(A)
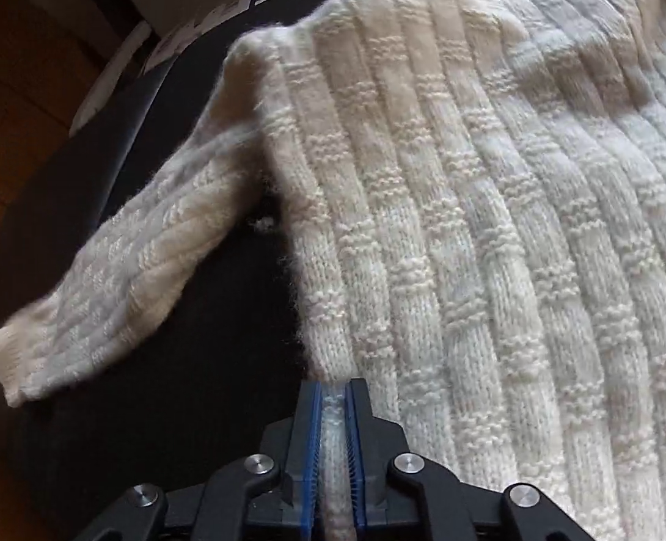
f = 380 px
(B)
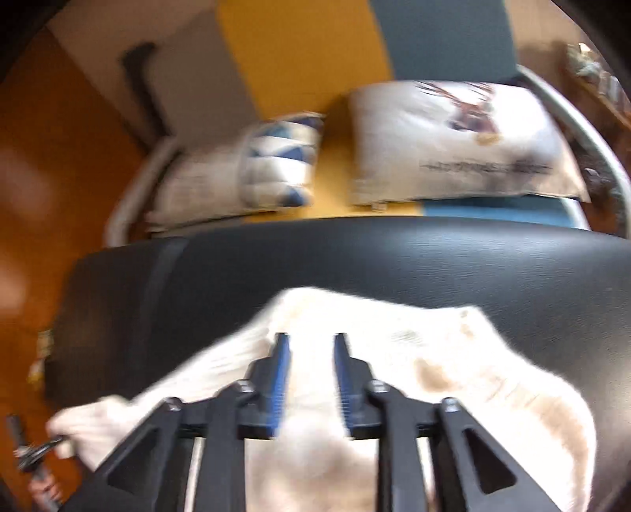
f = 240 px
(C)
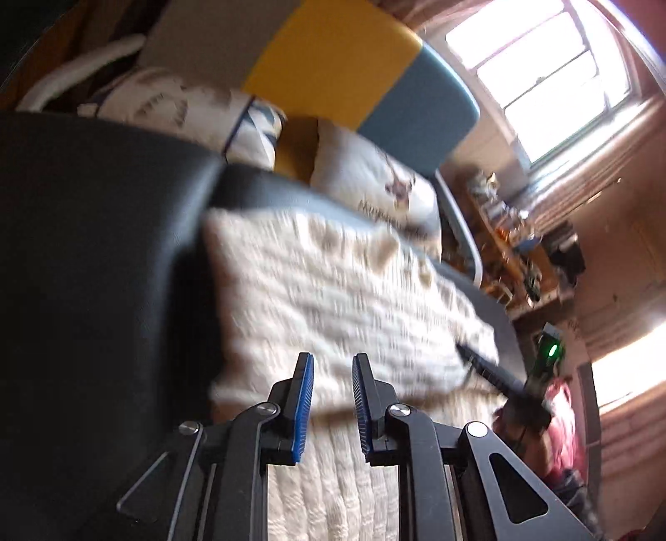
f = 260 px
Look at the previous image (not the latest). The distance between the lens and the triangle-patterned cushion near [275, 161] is 43.0 cm.
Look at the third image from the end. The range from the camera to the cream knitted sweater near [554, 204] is 12.5 cm.
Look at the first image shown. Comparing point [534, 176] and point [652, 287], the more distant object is point [534, 176].
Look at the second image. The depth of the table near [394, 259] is 18.7 cm.
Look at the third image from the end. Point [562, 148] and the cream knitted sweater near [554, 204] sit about 3.0 cm from each other.
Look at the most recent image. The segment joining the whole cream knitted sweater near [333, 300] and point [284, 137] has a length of 66.4 cm.
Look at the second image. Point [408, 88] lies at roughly 34.2 cm from the camera.
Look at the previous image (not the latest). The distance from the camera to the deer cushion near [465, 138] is 30.8 cm.
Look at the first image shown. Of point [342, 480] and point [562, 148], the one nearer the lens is point [342, 480].
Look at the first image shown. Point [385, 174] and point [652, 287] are 11.5 cm apart.
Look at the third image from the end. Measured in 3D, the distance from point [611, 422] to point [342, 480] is 9.4 cm.
